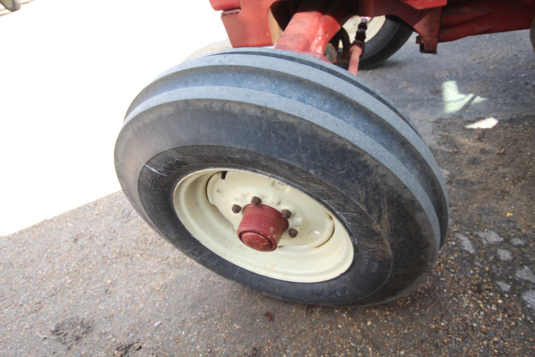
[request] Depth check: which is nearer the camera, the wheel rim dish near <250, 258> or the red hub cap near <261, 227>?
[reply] The red hub cap, I think.
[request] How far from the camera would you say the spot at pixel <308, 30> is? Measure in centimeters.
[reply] 98.7 centimeters.
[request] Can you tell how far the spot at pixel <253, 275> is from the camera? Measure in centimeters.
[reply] Roughly 106.5 centimeters.
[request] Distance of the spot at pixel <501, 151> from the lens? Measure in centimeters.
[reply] 133.2 centimeters or so.
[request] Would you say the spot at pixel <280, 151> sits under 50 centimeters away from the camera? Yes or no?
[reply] No.
